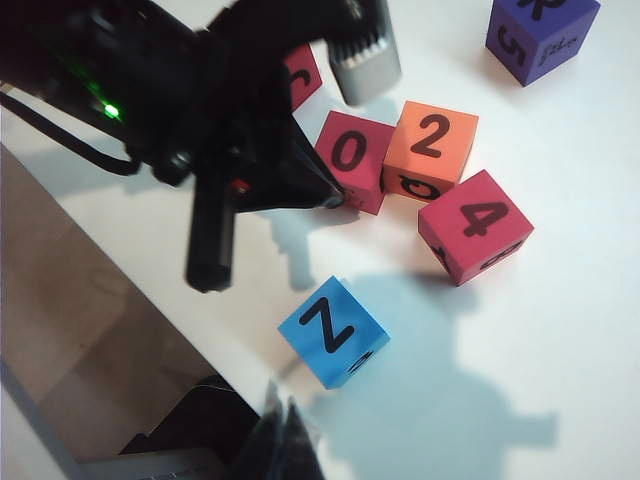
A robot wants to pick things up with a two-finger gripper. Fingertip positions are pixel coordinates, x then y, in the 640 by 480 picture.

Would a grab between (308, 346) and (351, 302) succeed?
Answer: No

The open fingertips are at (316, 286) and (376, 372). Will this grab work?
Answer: Yes

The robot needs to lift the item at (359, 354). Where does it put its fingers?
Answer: [[299, 371], [378, 298]]

